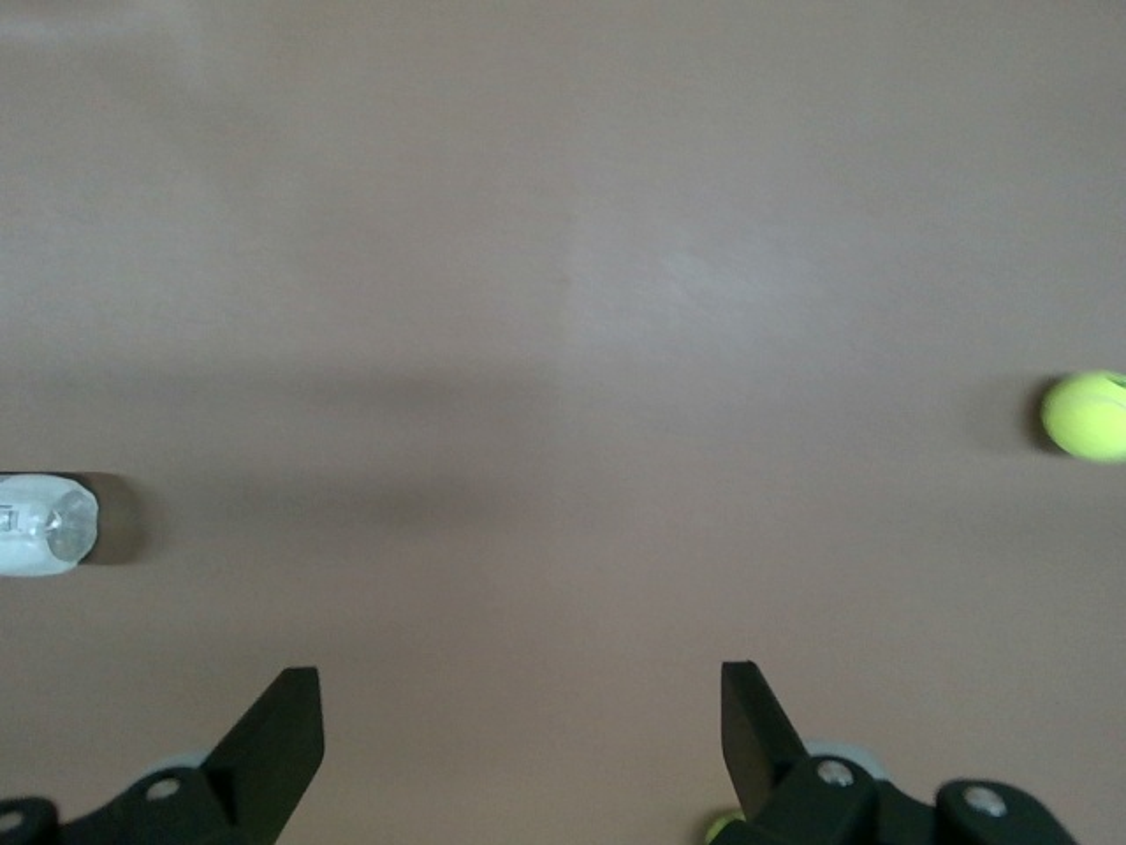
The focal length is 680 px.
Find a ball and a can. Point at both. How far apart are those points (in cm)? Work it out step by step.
Ball: at (1086, 418), depth ≈ 49.9 cm
Can: at (44, 525), depth ≈ 47.4 cm
Difference in the image plane ≈ 75.5 cm
Depth difference = 49.9 - 47.4 = 2.5 cm
Total distance = √(difference in the image plane² + depth difference²) = √(75.5² + 2.5²) = 75.5 cm
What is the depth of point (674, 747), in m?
0.581
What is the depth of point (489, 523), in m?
0.550
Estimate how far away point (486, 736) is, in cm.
57.6
